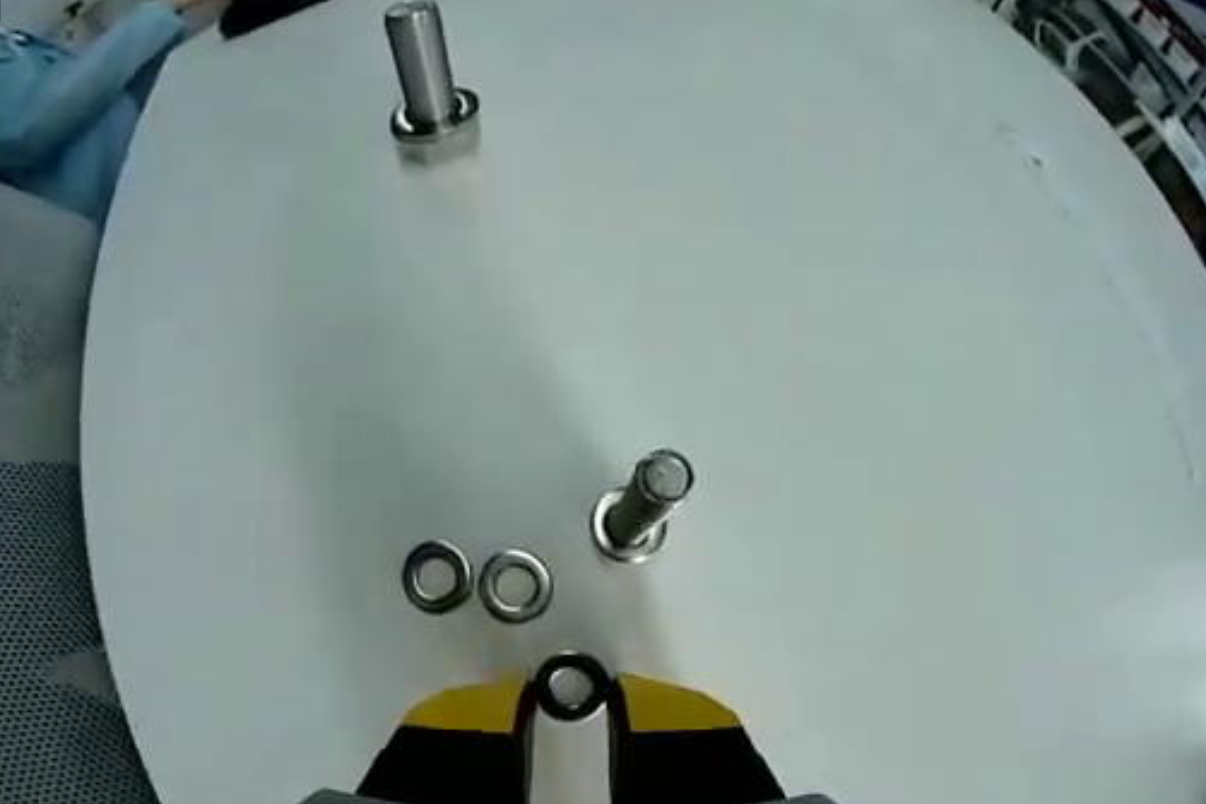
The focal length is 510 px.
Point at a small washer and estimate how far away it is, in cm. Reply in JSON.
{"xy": [436, 550], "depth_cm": 13.3}
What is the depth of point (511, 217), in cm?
16.5
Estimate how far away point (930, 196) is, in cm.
17.3
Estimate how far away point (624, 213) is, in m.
0.17
